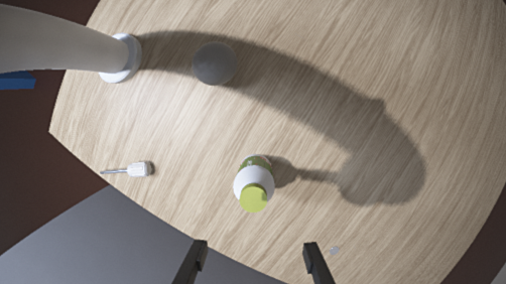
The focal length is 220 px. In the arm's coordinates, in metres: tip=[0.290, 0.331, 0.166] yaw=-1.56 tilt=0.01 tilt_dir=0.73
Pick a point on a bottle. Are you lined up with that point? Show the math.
Bottle: pixel (254, 182)
Going straight down, the gripper lands at: (257, 191)
Gap right in the picture ≈ -0.004 m
Gap up in the picture ≈ 0.004 m
Picture right, in the arm's axes = (cos(yaw), sin(yaw)) = (cos(-1.56), sin(-1.56)) = (0.011, -1.000)
Picture up, in the arm's axes = (-sin(yaw), cos(yaw)) = (1.000, 0.011)
Move = gap right × picture right + gap up × picture up = -0.004 × (0.011, -1.000) + 0.004 × (1.000, 0.011) = (0.004, 0.004) m
Target = tip + move = (0.290, 0.331) + (0.004, 0.004) = (0.294, 0.335) m
Length of the move = √(0.004² + 0.004²) = 0.006 m
Lined up (within 0.02 m)? 0.006 < 0.02, so yes
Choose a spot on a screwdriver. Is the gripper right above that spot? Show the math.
Screwdriver: pixel (133, 169)
Going straight down, the gripper lands at: (257, 191)
Gap right in the picture ≈ -0.208 m
Gap up in the picture ≈ -0.011 m (as if seen from straight overhead; perspective puts the point's pixel above the landing spot)
Picture right, in the arm's axes = (cos(yaw), sin(yaw)) = (cos(-1.56), sin(-1.56)) = (0.011, -1.000)
Picture up, in the arm's axes = (-sin(yaw), cos(yaw)) = (1.000, 0.011)
Move = gap right × picture right + gap up × picture up = -0.208 × (0.011, -1.000) + (-0.011) × (1.000, 0.011) = (-0.013, 0.208) m
Target = tip + move = (0.290, 0.331) + (-0.013, 0.208) = (0.277, 0.539) m
Length of the move = √((-0.013)² + 0.208²) = 0.208 m
Lined up (within 0.02 m)? 0.208 ≥ 0.02, so no
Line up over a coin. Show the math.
Coin: pixel (334, 250)
Going straight down, the gripper lands at: (257, 191)
Gap right in the picture ≈ 0.151 m
Gap up in the picture ≈ -0.169 m
Picture right, in the arm's axes = (cos(yaw), sin(yaw)) = (cos(-1.56), sin(-1.56)) = (0.011, -1.000)
Picture up, in the arm's axes = (-sin(yaw), cos(yaw)) = (1.000, 0.011)
Move = gap right × picture right + gap up × picture up = 0.151 × (0.011, -1.000) + (-0.169) × (1.000, 0.011) = (-0.167, -0.153) m
Target = tip + move = (0.290, 0.331) + (-0.167, -0.153) = (0.123, 0.178) m
Length of the move = √((-0.167)² + (-0.153)²) = 0.226 m
Lined up already (within 0.02 m)? 0.226 ≥ 0.02, so no
